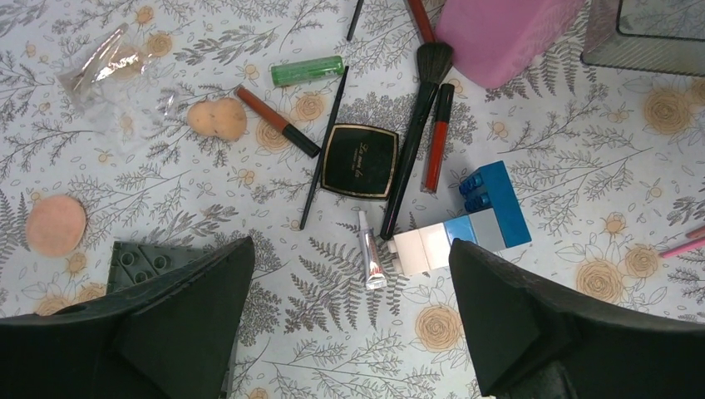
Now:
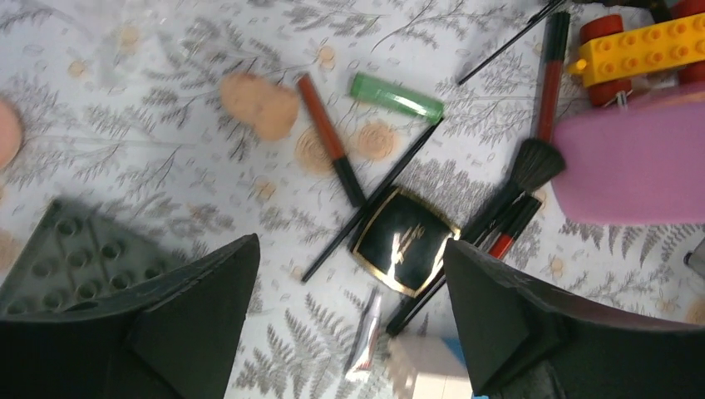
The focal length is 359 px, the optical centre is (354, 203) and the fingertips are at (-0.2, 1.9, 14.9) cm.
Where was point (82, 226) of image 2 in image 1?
[138, 255]
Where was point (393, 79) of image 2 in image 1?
[300, 60]
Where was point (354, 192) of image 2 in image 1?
[308, 146]
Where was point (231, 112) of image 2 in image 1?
[199, 131]
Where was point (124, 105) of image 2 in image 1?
[137, 166]
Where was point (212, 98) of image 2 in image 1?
[189, 133]
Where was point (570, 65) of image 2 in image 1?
out of view
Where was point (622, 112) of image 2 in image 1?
out of view
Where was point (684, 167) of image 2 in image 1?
out of view
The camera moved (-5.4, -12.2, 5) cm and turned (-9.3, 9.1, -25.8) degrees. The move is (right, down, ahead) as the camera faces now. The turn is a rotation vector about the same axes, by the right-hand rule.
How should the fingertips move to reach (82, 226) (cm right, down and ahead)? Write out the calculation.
Same point in image 1: (138, 255)
Lens distortion: small
Without the rotation = (138, 255) rotated by (9.3, -9.1, 25.8) degrees = (62, 75)
Disparity in y = 75 − 226 = -151 px
Pixels from centre = 75 − 203 = -128 px
Depth = (focal length × move down − pixels from centre × move ahead) ÷ disparity = (359 × (-12.2) − (-128) × 5) ÷ (-151) = (-4379.8 − (-640)) ÷ (-151) = -3739.8 ÷ (-151) = 24.8 cm
Right of the camera ≈ -19.0 cm
Down from the camera ≈ 1.6 cm
From the fingertips = (right, down, depth) − fingertips = (-19.0, 1.6, 24.8) − (-0.2, 1.9, 14.9) = (-18.8, -0.3, 9.9) cm
Between the fingers? no
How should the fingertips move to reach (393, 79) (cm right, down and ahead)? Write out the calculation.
Same point in image 1: (300, 60)
Lens distortion: small
Without the rotation = (300, 60) rotated by (9.3, -9.1, 25.8) degrees = (325, -40)
Disparity in y = -40 − 79 = -119 px
Pixels from centre = -40 − 203 = -243 px
Depth = (focal length × move down − pixels from centre × move ahead) ÷ disparity = (359 × (-12.2) − (-243) × 5) ÷ (-119) = (-4379.8 − (-1215)) ÷ (-119) = -3164.8 ÷ (-119) = 26.6 cm
Right of the camera = (x − centre x) × depth ÷ focal length = (393 − 354) × 26.6 ÷ 359 = 2.9 cm
Down from the camera = (y − centre y) × depth ÷ focal length = (79 − 203) × 26.6 ÷ 359 = -9.2 cm
From the fingertips = (right, down, depth) − fingertips = (2.9, -9.2, 26.6) − (-0.2, 1.9, 14.9) = (3.1, -11.1, 11.7) cm
Between the fingers? no
